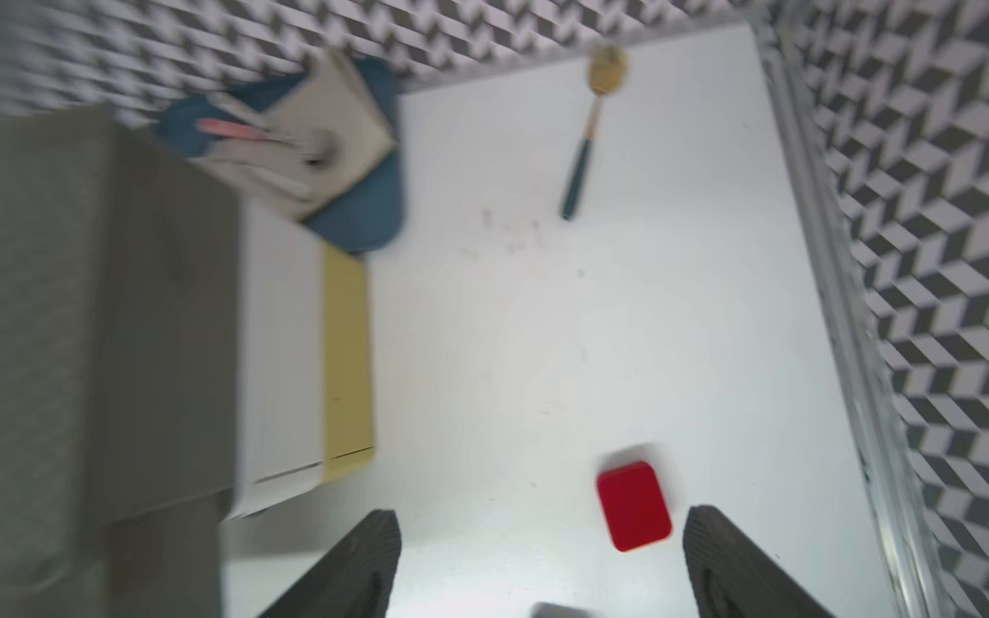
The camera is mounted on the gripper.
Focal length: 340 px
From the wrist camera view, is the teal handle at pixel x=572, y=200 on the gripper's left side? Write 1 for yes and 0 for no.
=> 0
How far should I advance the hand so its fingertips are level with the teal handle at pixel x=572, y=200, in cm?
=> 31.3 centimetres
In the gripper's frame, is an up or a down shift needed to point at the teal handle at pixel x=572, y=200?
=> up
